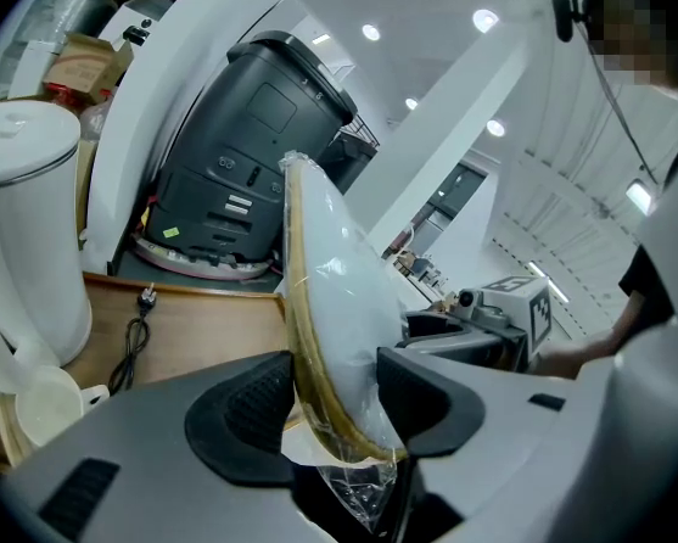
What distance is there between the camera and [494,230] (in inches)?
140.47

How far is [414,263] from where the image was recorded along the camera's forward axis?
143.56 inches

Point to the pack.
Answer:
[334, 286]

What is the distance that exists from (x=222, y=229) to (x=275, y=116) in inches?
18.44

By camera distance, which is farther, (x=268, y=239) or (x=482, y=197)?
(x=482, y=197)

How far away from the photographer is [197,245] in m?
0.620

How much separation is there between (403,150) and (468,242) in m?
4.415

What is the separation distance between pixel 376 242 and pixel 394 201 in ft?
0.607

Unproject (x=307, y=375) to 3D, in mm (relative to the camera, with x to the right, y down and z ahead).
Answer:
(-17, 56, 90)

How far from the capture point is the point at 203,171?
474 mm

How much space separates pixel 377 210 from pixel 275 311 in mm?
505

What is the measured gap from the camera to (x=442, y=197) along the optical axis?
4.998 meters

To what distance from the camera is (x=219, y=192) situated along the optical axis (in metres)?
0.553

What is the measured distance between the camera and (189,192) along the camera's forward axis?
48.8 cm

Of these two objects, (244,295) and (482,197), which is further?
(482,197)

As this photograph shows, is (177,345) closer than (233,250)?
Yes

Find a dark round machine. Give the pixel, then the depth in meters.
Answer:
[252, 141], 0.504 meters

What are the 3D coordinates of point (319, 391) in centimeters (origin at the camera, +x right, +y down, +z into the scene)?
(-1.0, 6.3, 8.6)

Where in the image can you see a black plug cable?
(132,336)

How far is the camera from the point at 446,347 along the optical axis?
4.45 inches
